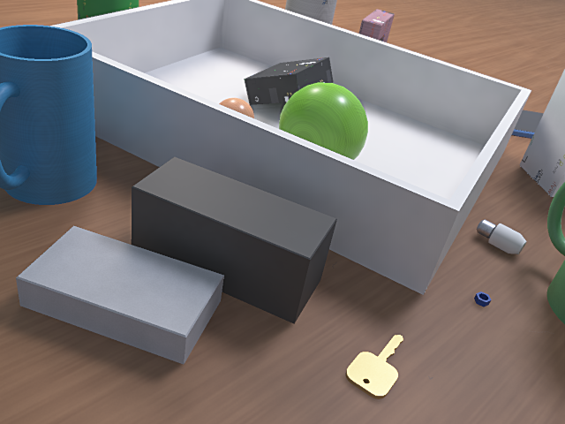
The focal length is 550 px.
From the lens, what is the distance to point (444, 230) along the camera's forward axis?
1.194 ft

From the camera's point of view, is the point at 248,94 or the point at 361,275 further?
the point at 248,94

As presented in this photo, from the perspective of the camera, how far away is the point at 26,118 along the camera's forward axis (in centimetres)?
36.8

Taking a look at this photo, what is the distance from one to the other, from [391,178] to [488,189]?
21.4 centimetres

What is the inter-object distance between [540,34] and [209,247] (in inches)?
41.41

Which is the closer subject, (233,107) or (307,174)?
(307,174)

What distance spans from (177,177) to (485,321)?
23.5 cm

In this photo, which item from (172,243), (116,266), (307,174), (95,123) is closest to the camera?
(116,266)

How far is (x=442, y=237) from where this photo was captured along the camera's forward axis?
36.7 cm

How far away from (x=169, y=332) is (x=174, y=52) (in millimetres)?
452

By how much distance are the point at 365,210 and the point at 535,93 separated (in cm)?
55.6

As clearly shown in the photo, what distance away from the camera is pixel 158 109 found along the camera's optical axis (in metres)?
0.45

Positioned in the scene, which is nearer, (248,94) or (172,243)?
(172,243)

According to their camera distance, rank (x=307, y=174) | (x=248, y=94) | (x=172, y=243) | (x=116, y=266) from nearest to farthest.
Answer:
(x=116, y=266), (x=172, y=243), (x=307, y=174), (x=248, y=94)

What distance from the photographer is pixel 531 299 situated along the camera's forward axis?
0.41 m

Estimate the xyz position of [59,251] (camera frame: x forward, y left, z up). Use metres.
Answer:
(0.336, 0.137, -0.024)

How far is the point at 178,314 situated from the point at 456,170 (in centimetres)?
35.7

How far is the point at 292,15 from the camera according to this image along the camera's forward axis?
2.198ft

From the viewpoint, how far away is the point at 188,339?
0.30m

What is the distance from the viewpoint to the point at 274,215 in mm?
349

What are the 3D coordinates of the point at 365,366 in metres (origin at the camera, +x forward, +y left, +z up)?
(0.328, -0.050, -0.093)

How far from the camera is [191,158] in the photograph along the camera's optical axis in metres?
0.45

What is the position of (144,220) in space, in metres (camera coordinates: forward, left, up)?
(0.360, 0.091, -0.006)
